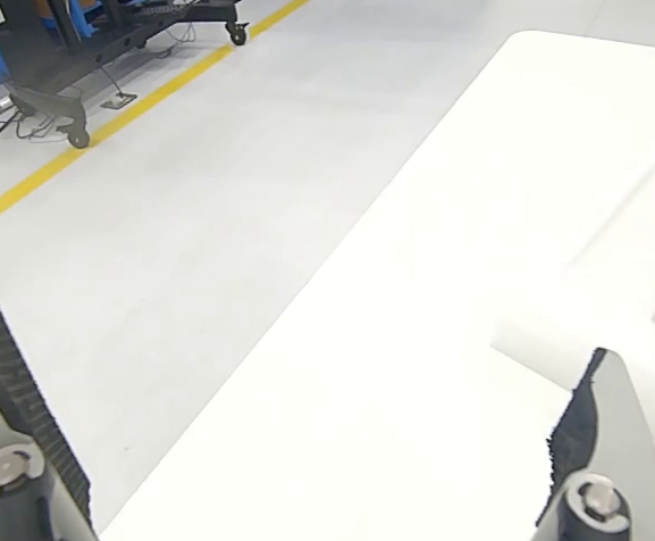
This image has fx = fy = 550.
Depth to the point at 208,152, please.
(A) 26 centimetres (B) 50 centimetres (C) 184 centimetres (D) 96 centimetres
Answer:
C
How far away from the viewer does the point at 310,377 sit?
(A) 33 centimetres (B) 19 centimetres (C) 58 centimetres (D) 102 centimetres
Answer:
A
What's the length of the vector from the point at 377,313 to the point at 36,289?
(A) 276 centimetres (B) 61 centimetres (C) 586 centimetres (D) 130 centimetres
Answer:
D
What distance is the point at 438,300 from the camera at?
(A) 323 centimetres (B) 38 centimetres (C) 158 centimetres (D) 77 centimetres
Answer:
B
What's the range from the camera to the point at 265,51?
(A) 246 centimetres (B) 389 centimetres
Answer:
A
Quick check: how far is the point at 265,51 from the point at 208,152?
(A) 85 centimetres (B) 55 centimetres
Answer:
A
Quick one: the point at 377,313 or the point at 36,289, which is farther out from the camera?
(A) the point at 36,289 (B) the point at 377,313
Answer:
A
Work out how far the point at 295,251 is from the camera's viewpoint.
(A) 139 centimetres (B) 292 centimetres
Answer:
A
